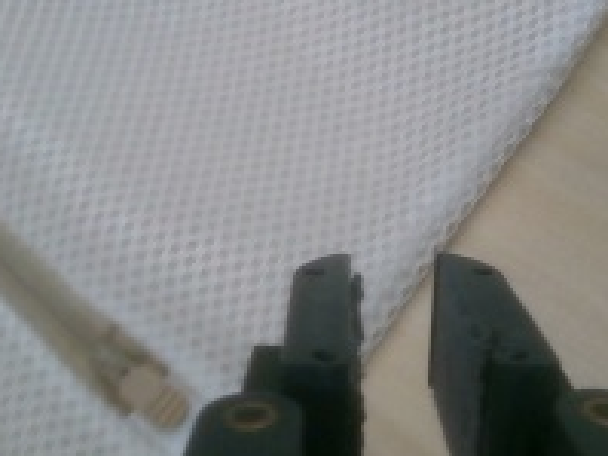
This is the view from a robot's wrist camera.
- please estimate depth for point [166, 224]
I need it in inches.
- 7.4 in.
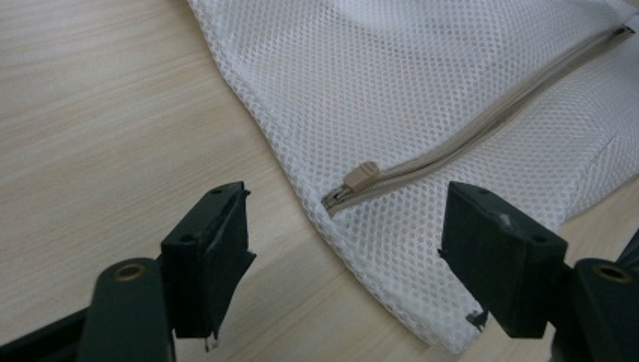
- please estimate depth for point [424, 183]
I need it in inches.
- 6.5 in.
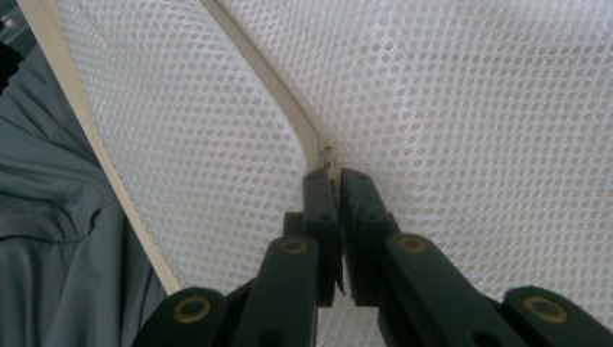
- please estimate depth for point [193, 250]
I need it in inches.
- 4.3 in.
